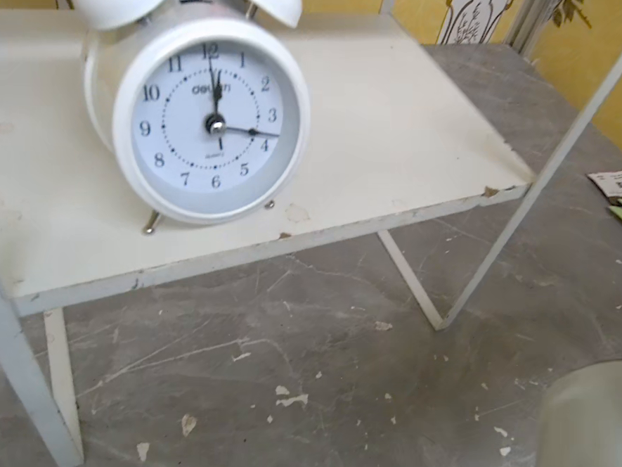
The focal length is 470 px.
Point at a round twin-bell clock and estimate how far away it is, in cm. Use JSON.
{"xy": [192, 84], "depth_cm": 16.9}
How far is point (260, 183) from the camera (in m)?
0.200
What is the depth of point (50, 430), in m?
0.236
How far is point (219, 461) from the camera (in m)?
0.302
